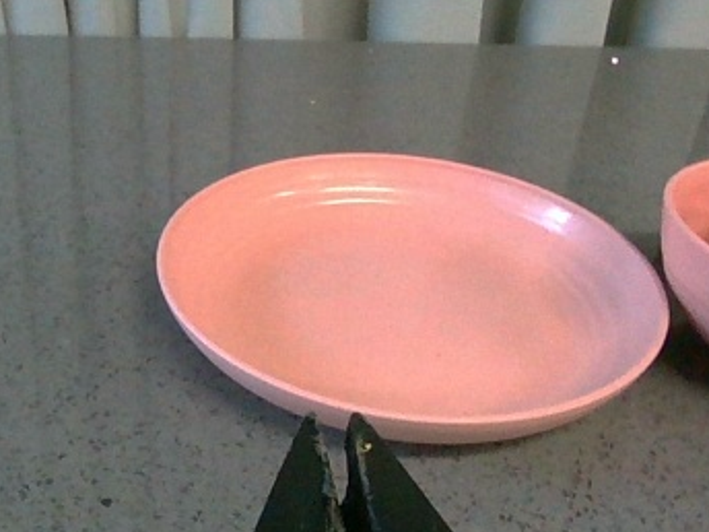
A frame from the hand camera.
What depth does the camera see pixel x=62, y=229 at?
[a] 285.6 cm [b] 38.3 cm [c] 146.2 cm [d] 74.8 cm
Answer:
[b]
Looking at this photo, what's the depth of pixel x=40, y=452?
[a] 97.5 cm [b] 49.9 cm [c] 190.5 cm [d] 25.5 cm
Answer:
[d]
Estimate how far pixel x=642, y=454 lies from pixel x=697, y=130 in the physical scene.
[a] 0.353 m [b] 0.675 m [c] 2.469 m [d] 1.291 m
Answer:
[a]
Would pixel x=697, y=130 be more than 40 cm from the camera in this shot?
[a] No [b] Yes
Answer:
[b]
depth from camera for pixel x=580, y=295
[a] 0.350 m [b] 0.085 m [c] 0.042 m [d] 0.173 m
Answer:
[a]
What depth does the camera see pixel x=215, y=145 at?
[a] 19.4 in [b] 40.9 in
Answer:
[a]
